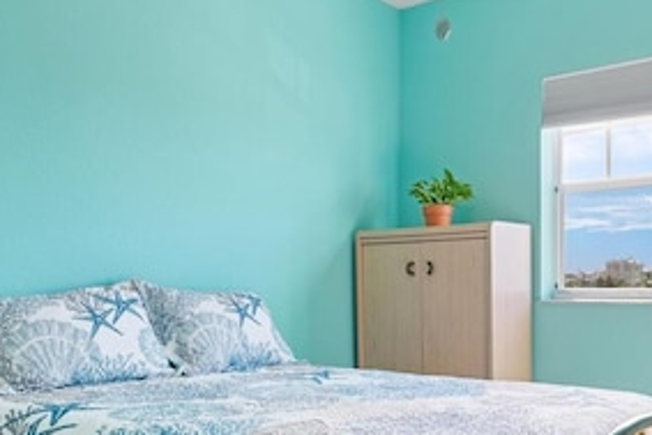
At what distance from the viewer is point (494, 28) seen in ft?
13.5

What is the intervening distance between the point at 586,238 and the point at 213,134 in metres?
1.99

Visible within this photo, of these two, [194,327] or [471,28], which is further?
[471,28]

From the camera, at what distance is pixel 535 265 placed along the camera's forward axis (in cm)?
380

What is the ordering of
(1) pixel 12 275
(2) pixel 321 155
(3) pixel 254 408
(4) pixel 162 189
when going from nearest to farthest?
(3) pixel 254 408, (1) pixel 12 275, (4) pixel 162 189, (2) pixel 321 155

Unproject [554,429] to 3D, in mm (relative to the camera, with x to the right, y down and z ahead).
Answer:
(519, 480, 1533)

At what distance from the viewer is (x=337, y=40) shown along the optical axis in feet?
13.7

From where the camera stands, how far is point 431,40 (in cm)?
440

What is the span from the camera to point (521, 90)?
3953 mm

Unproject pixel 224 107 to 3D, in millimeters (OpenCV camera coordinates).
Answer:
(-460, -504, 3589)

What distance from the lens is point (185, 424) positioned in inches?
68.7

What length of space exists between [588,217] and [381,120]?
4.52ft

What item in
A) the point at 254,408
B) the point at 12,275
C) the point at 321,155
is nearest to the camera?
the point at 254,408

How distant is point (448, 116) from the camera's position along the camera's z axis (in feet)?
14.0

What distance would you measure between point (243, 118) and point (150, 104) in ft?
1.66

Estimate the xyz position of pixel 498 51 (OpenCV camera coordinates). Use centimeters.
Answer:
(98, -91, 407)

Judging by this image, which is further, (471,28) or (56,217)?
(471,28)

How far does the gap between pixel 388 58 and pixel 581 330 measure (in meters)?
2.03

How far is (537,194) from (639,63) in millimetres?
816

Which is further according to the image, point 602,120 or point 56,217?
point 602,120

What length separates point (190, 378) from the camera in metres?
2.60

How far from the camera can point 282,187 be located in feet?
12.5

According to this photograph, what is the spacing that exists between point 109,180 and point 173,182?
0.30 metres
